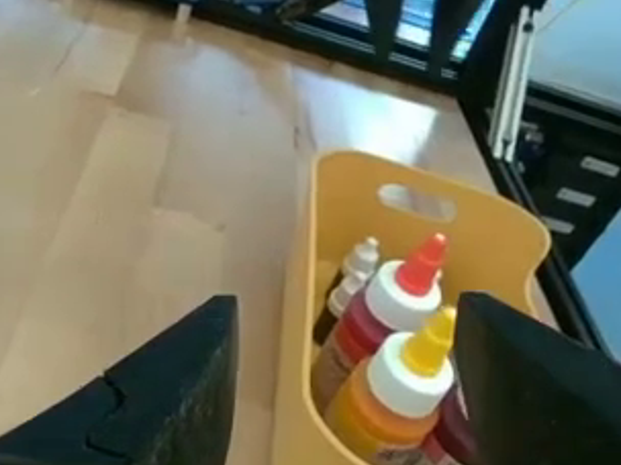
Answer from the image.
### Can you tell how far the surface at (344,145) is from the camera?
551mm

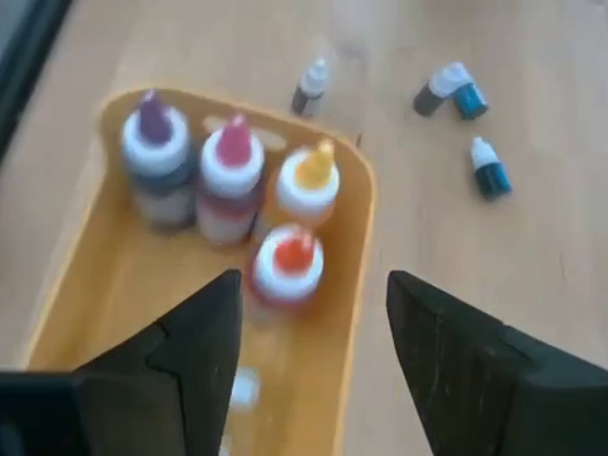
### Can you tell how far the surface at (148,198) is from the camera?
187mm

